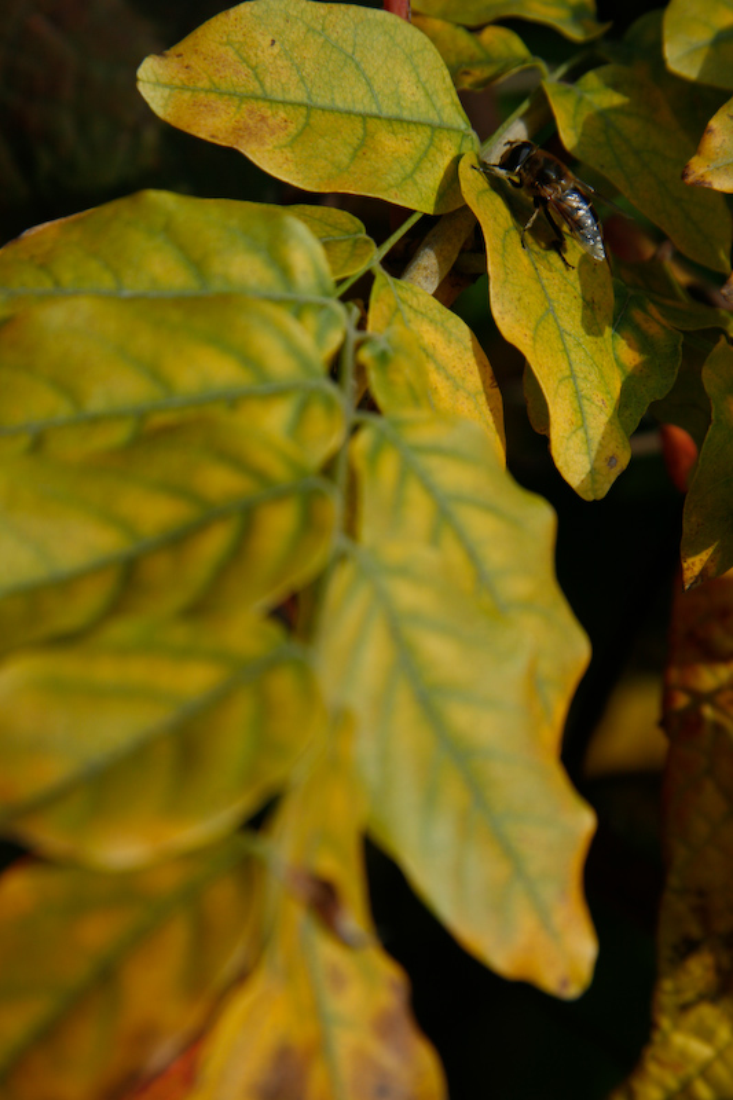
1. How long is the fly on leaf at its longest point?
Approx. 0.6 inches.
